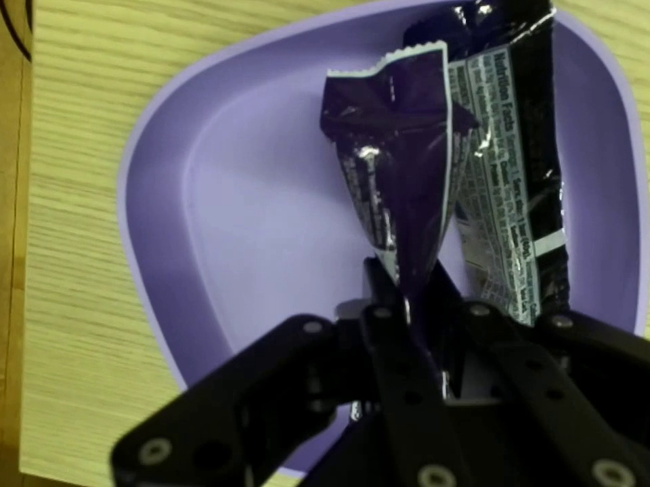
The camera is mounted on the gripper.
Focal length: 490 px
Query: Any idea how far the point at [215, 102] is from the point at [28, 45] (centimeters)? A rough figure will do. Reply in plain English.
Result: The direct distance between the point at [215, 102] and the point at [28, 45] works out to 90 centimeters.
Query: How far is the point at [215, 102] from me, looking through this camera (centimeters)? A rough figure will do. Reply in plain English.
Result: Seen from the camera, the point at [215, 102] lies at a depth of 19 centimeters.
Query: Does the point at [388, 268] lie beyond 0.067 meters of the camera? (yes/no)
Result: Yes
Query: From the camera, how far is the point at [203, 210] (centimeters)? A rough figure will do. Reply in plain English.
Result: Seen from the camera, the point at [203, 210] lies at a depth of 21 centimeters.
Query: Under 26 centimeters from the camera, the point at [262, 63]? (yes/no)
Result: Yes
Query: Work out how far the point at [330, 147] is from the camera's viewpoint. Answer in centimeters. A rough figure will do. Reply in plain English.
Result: Along the camera's viewing axis, the point at [330, 147] is 19 centimeters out.
